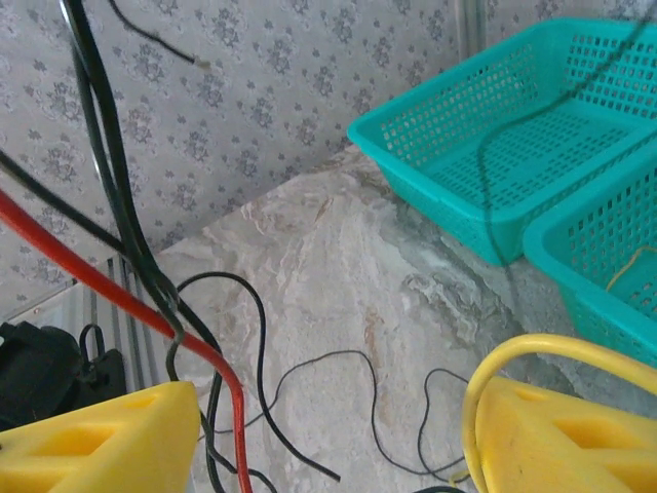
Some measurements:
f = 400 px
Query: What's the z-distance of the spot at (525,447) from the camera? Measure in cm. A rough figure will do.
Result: Around 7 cm
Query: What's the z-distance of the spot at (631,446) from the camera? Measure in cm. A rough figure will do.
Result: Around 6 cm
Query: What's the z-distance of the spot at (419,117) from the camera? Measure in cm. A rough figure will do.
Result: Around 52 cm
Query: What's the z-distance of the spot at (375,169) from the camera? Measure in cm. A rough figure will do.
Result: Around 60 cm
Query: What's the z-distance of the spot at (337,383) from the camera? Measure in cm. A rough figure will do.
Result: Around 37 cm
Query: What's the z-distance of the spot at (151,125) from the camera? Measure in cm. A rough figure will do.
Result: Around 57 cm
